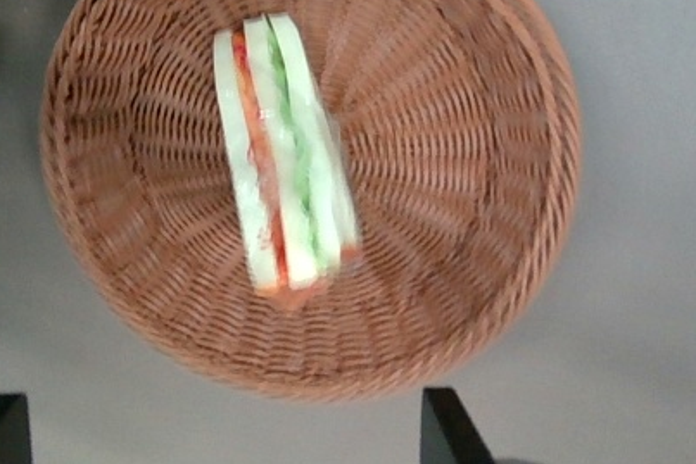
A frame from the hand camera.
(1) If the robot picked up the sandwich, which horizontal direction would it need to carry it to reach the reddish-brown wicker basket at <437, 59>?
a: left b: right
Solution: b
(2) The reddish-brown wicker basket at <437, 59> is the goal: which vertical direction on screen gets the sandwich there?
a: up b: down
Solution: a
